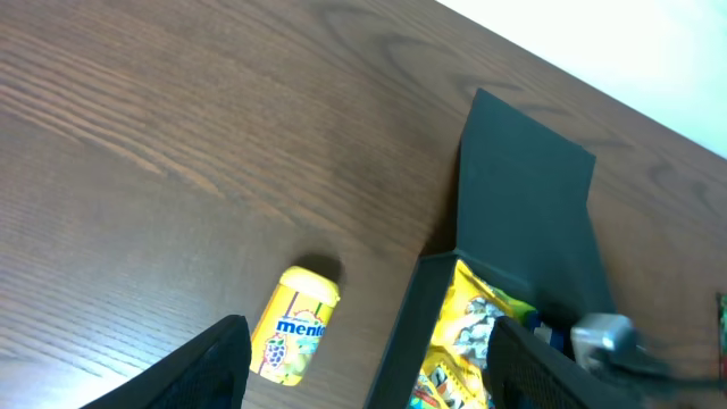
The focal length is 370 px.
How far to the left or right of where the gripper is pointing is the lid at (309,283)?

1.9 inches to the left

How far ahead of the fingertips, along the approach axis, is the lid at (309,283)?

about 7.3 inches

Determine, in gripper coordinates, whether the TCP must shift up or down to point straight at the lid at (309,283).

down

